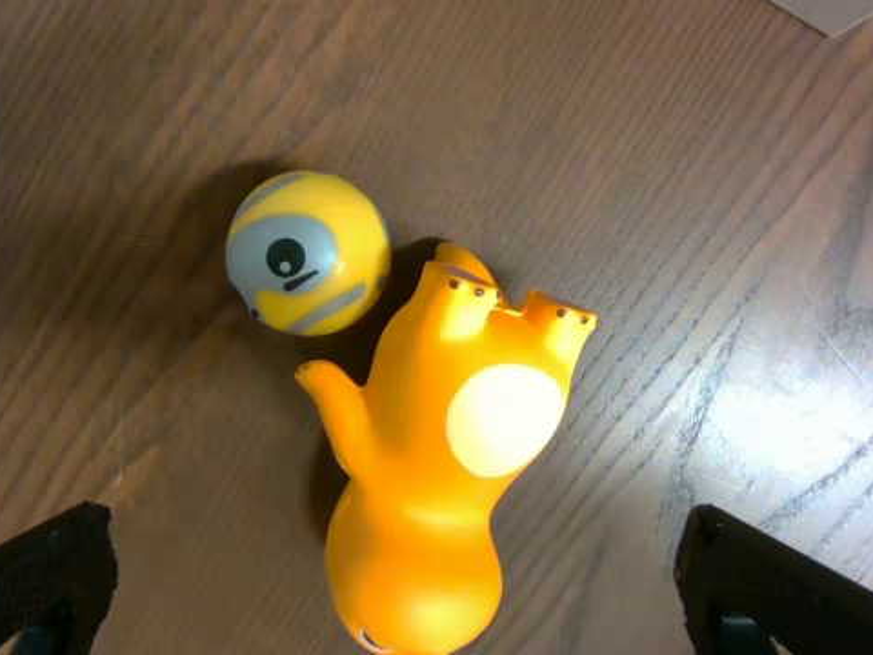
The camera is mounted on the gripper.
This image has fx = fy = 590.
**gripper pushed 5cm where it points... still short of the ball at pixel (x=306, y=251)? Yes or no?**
Yes

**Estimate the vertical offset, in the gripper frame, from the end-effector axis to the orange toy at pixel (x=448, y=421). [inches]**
Down: 1.2in

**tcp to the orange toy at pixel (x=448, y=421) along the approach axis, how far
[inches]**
3.0in

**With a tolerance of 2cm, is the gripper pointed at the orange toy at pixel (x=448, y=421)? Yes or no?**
No

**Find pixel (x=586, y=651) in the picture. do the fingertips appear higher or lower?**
Higher

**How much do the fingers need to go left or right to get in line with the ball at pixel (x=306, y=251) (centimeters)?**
Left: 2.5cm

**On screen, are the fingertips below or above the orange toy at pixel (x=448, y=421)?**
Below

